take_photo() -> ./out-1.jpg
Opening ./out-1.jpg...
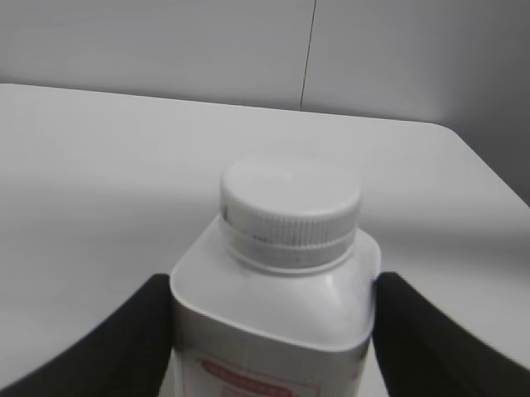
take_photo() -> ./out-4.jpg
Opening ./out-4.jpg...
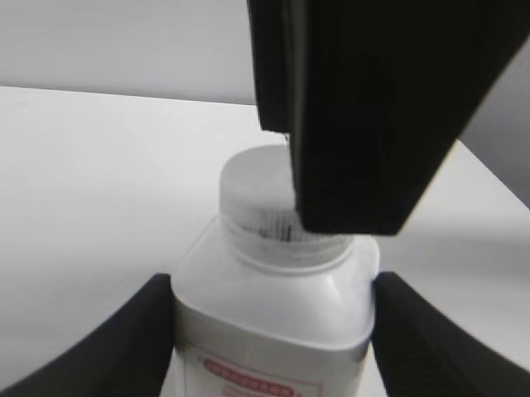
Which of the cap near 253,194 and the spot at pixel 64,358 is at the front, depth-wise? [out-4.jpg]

the spot at pixel 64,358

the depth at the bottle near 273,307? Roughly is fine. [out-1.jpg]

103 mm

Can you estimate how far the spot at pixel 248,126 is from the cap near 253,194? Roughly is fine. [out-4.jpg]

375 mm

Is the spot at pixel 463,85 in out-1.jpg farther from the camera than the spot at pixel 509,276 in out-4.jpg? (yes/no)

yes

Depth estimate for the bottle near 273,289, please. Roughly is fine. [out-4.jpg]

104 mm

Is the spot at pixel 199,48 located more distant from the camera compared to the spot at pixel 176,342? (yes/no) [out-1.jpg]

yes

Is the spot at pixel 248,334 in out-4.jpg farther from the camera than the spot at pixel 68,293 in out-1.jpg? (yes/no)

no

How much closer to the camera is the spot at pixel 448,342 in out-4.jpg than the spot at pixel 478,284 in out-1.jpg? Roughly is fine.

187 mm

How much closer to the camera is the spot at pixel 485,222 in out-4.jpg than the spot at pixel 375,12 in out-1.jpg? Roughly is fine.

140 mm

